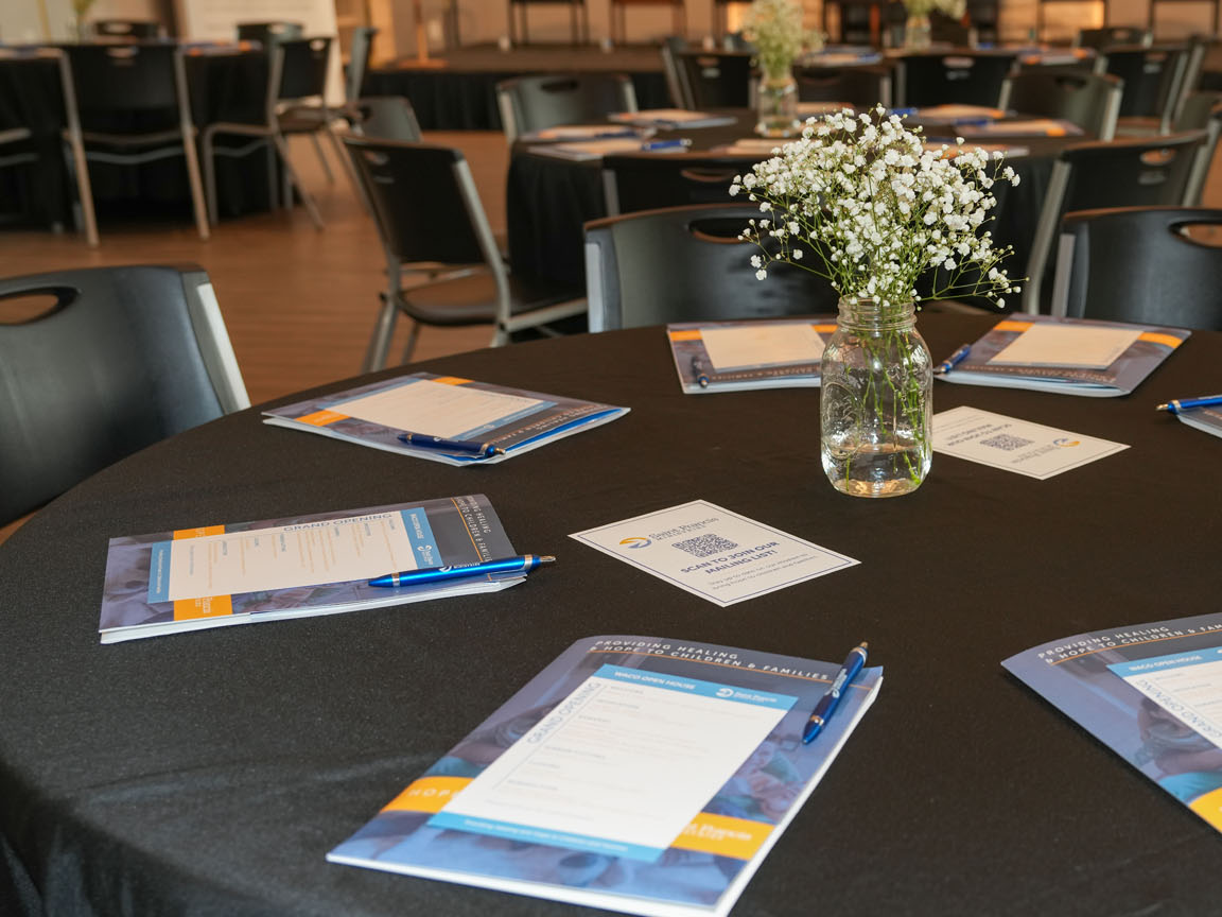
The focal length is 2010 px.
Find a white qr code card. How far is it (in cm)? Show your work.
Position in the image: (712, 553)
Edges: (574, 533), (856, 564)
Size in the image = √((856 − 574)² + (564 − 533)²) = 284 px
True size ≈ 23.0 cm
Distance from the camera = focal length × true size ÷ size in the image = 2010 × 23.0 ÷ 284 = 162.8 cm
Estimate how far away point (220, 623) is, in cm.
149.9
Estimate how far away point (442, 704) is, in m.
1.401
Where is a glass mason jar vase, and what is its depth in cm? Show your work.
Position in the image: (875, 400)
Edges: (875, 303), (877, 495)
Size in the image = √((877 − 875)² + (495 − 303)²) = 192 px
True size ≈ 16.8 cm
Distance from the camera = focal length × true size ÷ size in the image = 2010 × 16.8 ÷ 192 = 175.9 cm
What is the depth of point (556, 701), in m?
1.396
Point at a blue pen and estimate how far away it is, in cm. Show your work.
Position in the image: (460, 572)
Edges: (370, 584), (554, 559)
Size in the image = √((554 − 370)² + (584 − 559)²) = 186 px
True size ≈ 14.4 cm
Distance from the camera = focal length × true size ÷ size in the image = 2010 × 14.4 ÷ 186 = 155.6 cm
